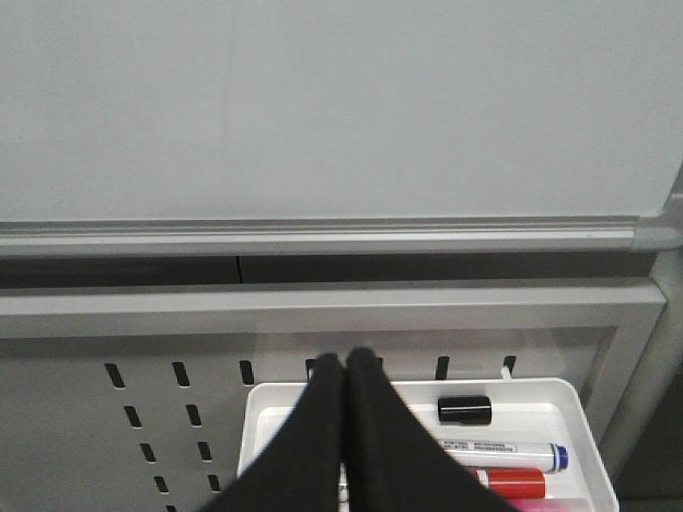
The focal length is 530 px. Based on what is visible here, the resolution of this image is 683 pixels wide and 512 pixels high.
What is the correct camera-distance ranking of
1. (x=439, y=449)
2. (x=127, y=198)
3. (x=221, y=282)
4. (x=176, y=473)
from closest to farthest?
(x=439, y=449), (x=127, y=198), (x=221, y=282), (x=176, y=473)

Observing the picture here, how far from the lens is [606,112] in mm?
222

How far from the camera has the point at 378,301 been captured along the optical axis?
0.291 meters

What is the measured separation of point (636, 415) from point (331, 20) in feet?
0.979

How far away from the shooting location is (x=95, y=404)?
1.158ft

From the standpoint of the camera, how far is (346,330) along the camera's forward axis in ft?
1.020

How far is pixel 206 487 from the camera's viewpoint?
416 mm

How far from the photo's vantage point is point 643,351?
1.031ft

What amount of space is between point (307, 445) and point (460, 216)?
0.635 ft

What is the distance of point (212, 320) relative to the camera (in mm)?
297

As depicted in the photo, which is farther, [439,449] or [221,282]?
[221,282]

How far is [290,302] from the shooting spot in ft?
0.954

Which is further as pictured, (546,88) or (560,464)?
(560,464)

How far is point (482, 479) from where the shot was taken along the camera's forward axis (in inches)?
11.62

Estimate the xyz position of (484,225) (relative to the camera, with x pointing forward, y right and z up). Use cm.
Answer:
(25.8, 6.9, 1.5)

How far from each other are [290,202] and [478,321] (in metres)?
0.126

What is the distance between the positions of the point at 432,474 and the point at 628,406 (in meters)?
0.322

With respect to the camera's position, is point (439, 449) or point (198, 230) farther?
point (198, 230)

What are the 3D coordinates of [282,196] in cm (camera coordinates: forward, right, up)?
(24.7, -2.7, 2.8)

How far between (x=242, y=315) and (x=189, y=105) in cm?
12.1

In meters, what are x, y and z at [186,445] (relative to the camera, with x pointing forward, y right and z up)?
(0.382, -0.108, -0.133)

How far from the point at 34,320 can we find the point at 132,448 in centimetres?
13.7

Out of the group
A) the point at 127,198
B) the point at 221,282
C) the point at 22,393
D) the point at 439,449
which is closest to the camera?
the point at 439,449
